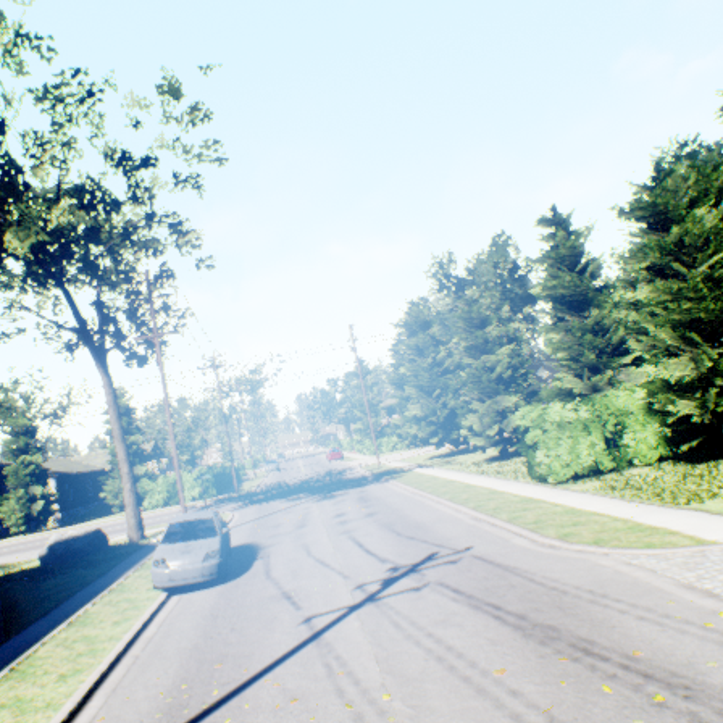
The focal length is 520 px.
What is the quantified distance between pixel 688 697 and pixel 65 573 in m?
20.0

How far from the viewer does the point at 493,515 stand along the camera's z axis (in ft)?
49.8

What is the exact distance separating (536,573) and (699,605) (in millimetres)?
2780

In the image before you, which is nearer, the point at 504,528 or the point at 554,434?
the point at 504,528

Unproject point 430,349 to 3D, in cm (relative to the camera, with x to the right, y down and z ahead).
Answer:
(489, -79, 3958)

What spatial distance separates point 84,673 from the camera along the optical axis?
8096 mm

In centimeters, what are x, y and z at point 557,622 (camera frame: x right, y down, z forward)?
(271, 370, 761)

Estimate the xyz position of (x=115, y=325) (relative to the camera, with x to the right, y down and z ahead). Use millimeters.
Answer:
(-13755, -1948, 27319)

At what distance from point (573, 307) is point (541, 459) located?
447 inches

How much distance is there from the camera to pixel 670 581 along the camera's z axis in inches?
333

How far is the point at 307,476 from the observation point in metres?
46.3

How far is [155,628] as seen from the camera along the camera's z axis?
10256 mm

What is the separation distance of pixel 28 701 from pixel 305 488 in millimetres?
28417

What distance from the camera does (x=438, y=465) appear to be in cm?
3421

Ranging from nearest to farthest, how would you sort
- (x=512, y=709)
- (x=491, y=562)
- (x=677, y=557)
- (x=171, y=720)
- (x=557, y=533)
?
(x=512, y=709)
(x=171, y=720)
(x=677, y=557)
(x=491, y=562)
(x=557, y=533)

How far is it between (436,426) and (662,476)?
73.1 ft

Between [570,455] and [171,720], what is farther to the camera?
[570,455]

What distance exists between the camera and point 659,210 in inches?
705

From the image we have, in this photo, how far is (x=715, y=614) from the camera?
7.15 meters

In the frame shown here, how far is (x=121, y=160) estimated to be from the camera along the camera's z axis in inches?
839

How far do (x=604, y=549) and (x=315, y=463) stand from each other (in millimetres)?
59280

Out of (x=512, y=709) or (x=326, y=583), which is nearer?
(x=512, y=709)

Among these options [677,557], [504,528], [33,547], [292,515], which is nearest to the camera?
[677,557]
